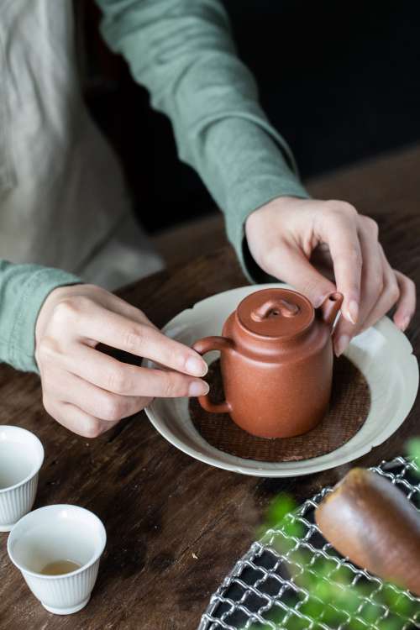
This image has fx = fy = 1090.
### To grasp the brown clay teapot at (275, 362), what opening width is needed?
Approx. 4.1 inches.

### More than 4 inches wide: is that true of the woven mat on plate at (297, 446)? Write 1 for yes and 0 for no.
1

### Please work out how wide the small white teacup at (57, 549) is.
Approx. 2.8 inches.

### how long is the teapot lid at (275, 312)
Approx. 2.2 inches.

